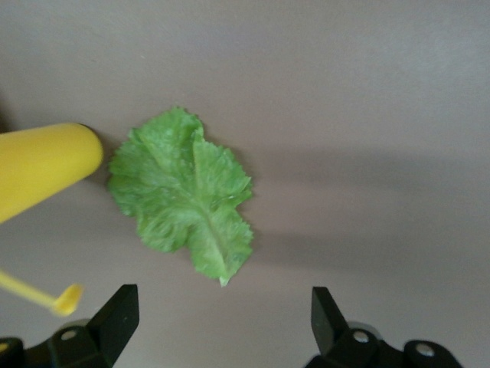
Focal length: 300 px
The real width of the lettuce seen at (184, 199) is roughly 108 mm.
The length of the lettuce seen at (184, 199) is about 153 mm.
The depth of the lettuce seen at (184, 199) is 256 mm.
